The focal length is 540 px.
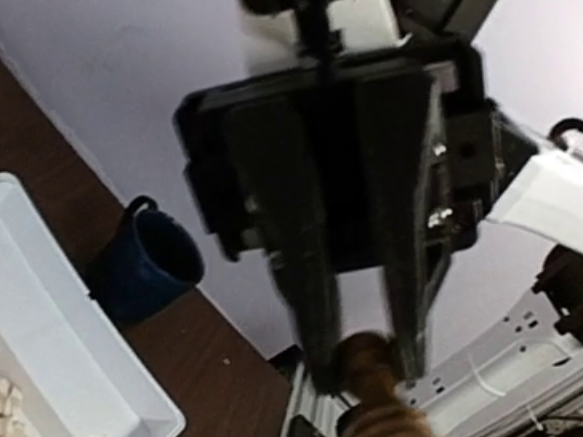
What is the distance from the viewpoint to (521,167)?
271mm

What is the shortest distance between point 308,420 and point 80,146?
18.37 inches

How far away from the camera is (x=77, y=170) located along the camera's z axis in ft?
1.97

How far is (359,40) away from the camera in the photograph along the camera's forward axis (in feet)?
0.53

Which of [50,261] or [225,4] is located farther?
[225,4]

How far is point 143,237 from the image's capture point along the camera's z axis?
529mm

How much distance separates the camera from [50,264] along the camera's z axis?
436 mm

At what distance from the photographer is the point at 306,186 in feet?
0.42

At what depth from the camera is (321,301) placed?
112 mm

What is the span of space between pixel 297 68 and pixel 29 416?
1.084 ft

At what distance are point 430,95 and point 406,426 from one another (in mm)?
84

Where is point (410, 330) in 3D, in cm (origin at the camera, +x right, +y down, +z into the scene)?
(2.4, 2.2, 10.4)

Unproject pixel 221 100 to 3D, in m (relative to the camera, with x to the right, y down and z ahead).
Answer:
(-0.021, -0.035, 0.157)

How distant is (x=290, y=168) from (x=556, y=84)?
578 millimetres

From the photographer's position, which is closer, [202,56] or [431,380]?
[431,380]

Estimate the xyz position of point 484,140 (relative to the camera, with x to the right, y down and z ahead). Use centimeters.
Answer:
(6.3, -2.5, 16.8)

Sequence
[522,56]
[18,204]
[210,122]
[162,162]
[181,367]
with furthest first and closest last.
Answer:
1. [162,162]
2. [522,56]
3. [181,367]
4. [18,204]
5. [210,122]

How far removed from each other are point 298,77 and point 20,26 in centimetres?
65.2

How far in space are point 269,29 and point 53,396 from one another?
1.150 feet

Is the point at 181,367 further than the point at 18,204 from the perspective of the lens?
Yes

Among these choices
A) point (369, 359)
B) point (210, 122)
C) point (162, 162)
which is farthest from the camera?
point (162, 162)

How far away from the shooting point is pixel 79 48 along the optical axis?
64.3cm

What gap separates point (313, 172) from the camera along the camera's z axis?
13.1cm
